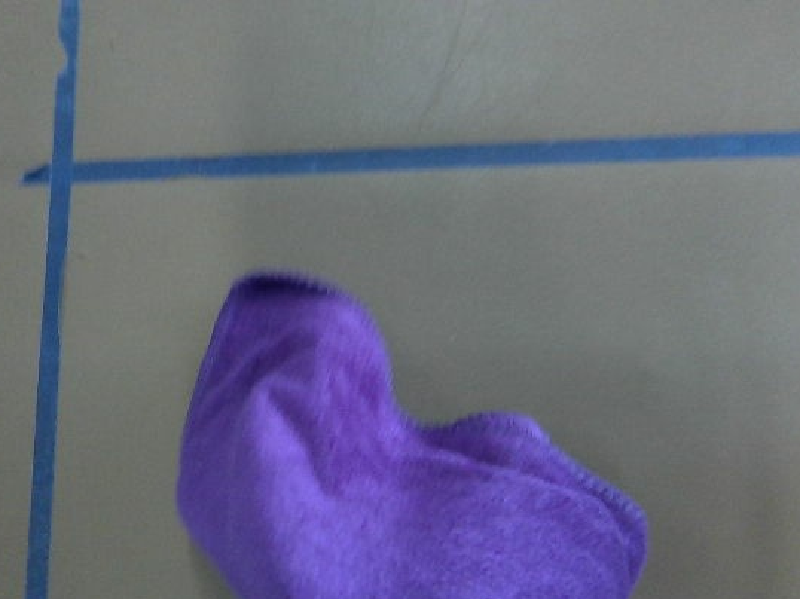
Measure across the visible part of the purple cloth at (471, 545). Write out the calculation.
Actual size ~ 17.5 cm
Endpoints: (181, 463), (629, 590)
Size in pixels = sqrt((629 - 181)**2 + (590 - 463)**2) = 466 px
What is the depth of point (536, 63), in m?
0.284
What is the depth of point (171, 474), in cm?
28.4
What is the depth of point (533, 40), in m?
0.285
